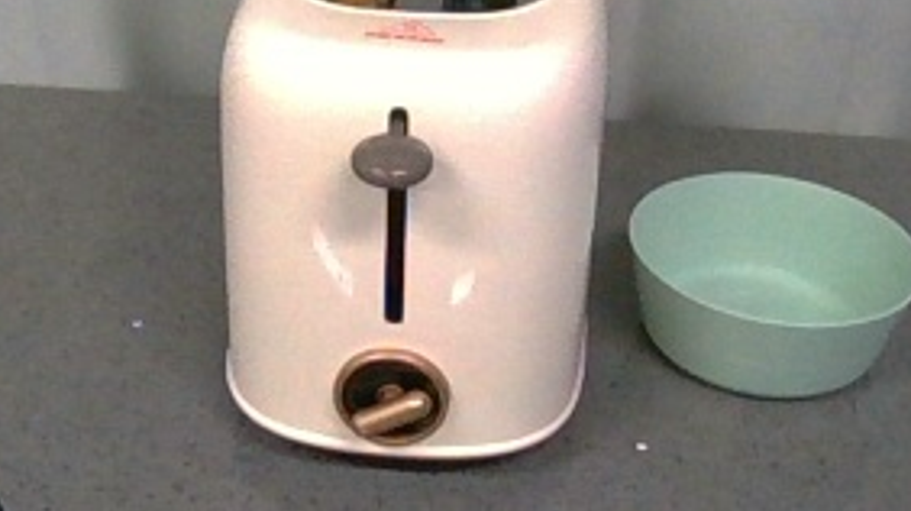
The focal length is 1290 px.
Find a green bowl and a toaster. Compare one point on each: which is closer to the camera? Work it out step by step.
Green bowl: pixel (780, 282), depth ≈ 58.4 cm
Toaster: pixel (415, 137), depth ≈ 38.9 cm
Comparison: 38.9 < 58.4
Closer to the camera: toaster
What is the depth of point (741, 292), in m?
0.58
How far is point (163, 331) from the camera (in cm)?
54.7
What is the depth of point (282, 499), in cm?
45.9
